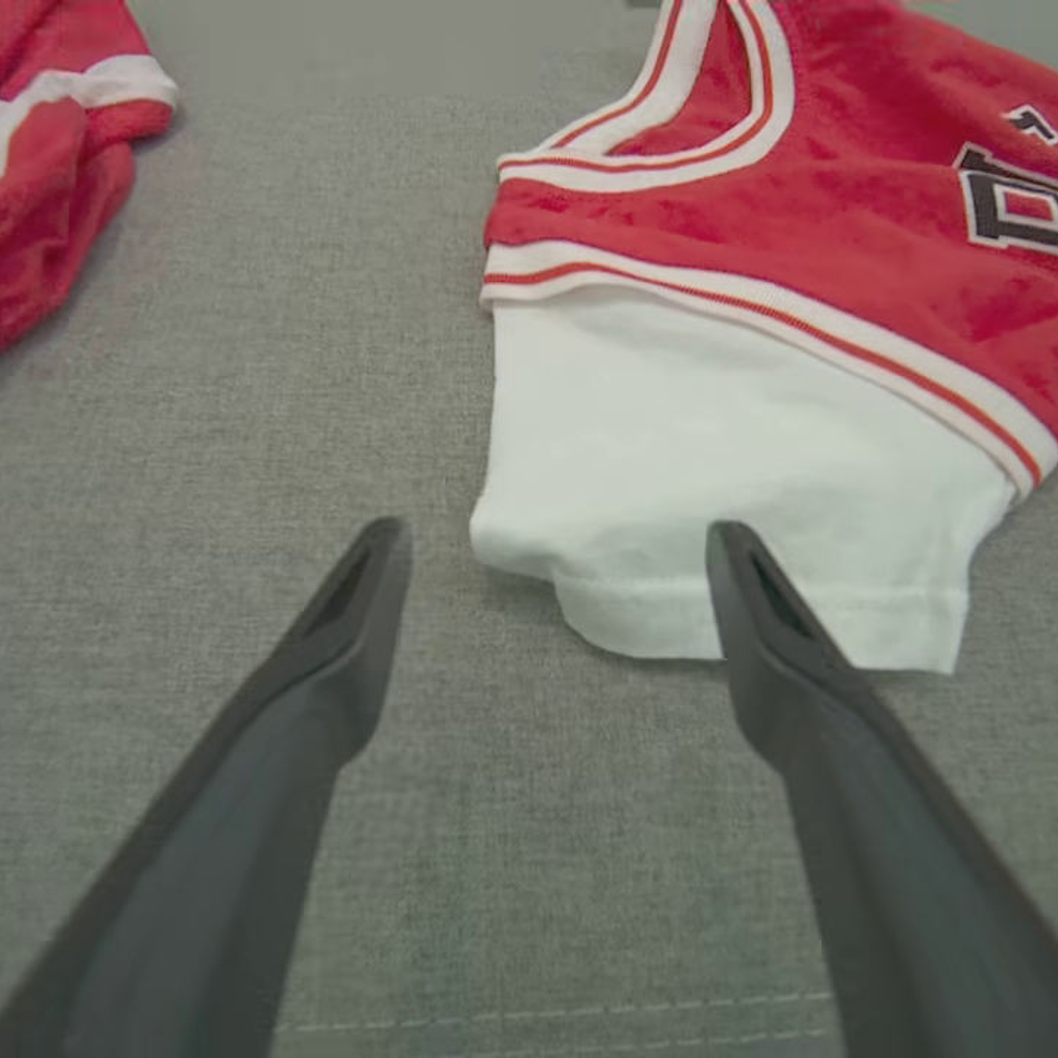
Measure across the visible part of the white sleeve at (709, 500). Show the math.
Actual size ≈ 11.0 cm
Edge pixels: (491, 426), (968, 588)
Apparent size = √((968 − 491)² + (588 − 426)²) = 504 px
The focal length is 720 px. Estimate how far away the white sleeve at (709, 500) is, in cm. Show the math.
Distance = focal length × actual size / apparent size = 720 × 11.0 / 504 = 15.7 cm
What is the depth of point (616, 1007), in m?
0.129
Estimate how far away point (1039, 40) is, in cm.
40.4
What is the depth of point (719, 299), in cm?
18.5
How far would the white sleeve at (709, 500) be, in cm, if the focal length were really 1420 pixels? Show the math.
Distance = focal length × actual size / apparent size = 1420 × 11.0 / 504 = 31.0 cm
